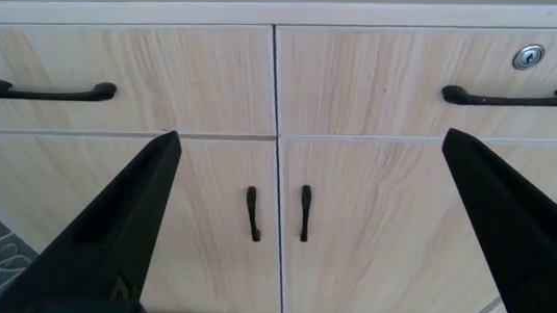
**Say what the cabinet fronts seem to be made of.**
They seem to be made of wood or a wood-look laminate.

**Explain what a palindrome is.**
A palindrome is a word or phrase that reads the same forwards and backwards, such as "level".

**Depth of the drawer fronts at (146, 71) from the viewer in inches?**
That's 12 in.

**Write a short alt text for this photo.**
A robot gripper's view of a cabinet with two drawers above two doors.

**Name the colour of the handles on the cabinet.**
Black

